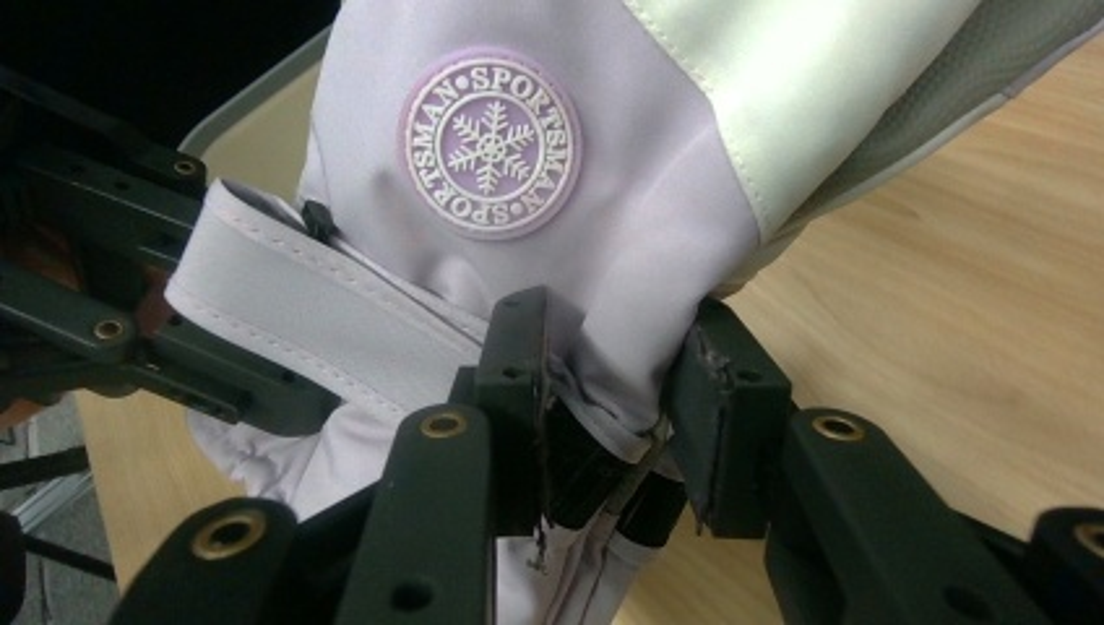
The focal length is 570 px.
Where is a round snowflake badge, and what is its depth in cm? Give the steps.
Location: (493, 126)
Endpoints: (426, 81), (555, 210)
Size in the image = sqrt((555 - 426)^2 + (210 - 81)^2) = 182 px
Real size: about 2.7 cm
Depth = focal length * real size / size in the image = 570 * 2.7 / 182 = 8.5 cm
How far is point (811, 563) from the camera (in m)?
0.066
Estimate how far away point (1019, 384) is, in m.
0.216
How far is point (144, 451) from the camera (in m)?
0.326
